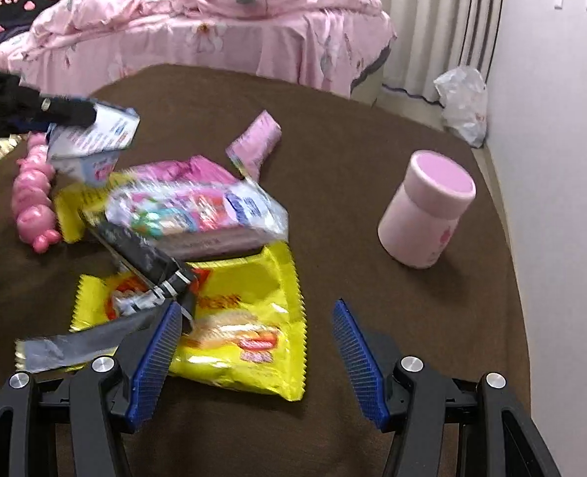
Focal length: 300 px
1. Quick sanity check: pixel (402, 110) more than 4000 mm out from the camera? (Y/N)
N
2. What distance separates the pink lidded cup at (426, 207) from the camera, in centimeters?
It's 18.0 cm away.
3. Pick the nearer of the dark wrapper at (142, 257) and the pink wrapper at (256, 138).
The dark wrapper, I think.
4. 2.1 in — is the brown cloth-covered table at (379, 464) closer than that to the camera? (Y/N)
N
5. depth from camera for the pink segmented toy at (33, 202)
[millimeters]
Roughly 157 mm.
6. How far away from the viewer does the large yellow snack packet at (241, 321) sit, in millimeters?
The large yellow snack packet at (241, 321) sits about 146 mm away.
